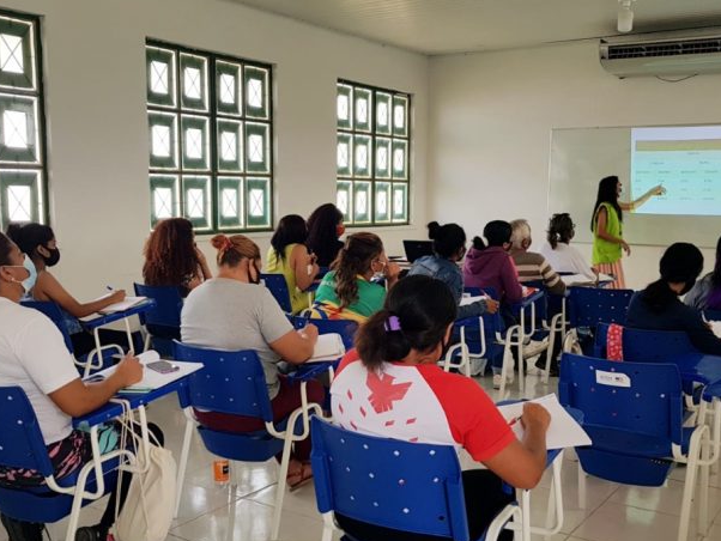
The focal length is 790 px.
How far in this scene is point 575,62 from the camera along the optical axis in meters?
8.18

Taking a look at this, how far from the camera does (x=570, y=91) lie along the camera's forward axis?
8251 mm

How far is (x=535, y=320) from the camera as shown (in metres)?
5.82

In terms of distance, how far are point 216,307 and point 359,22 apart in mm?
4972

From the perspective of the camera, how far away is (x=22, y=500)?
246 cm

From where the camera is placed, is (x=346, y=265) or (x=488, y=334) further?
(x=488, y=334)

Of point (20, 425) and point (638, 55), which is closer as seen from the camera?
point (20, 425)

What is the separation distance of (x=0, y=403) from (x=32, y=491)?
36 centimetres

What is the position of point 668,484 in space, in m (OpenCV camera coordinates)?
(1.44, 0.99, 3.60)

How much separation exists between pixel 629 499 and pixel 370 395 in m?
1.98

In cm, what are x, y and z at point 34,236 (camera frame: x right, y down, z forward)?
(-176, -18, 433)

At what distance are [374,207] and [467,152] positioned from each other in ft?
4.22

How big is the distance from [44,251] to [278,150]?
3254 millimetres

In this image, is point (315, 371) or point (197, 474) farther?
point (197, 474)

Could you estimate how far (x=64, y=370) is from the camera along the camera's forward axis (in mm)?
2332

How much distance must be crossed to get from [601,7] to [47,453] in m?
5.93

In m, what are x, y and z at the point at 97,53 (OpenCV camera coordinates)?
(-1.84, -1.52, 5.68)

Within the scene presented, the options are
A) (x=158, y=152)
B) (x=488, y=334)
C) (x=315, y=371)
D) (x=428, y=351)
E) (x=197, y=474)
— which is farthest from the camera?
(x=158, y=152)

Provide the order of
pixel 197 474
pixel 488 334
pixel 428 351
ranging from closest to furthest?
pixel 428 351 < pixel 197 474 < pixel 488 334

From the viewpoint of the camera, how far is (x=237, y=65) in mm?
6948

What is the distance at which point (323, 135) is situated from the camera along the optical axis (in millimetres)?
7808

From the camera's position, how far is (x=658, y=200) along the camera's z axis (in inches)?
312

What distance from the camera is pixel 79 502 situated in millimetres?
2416
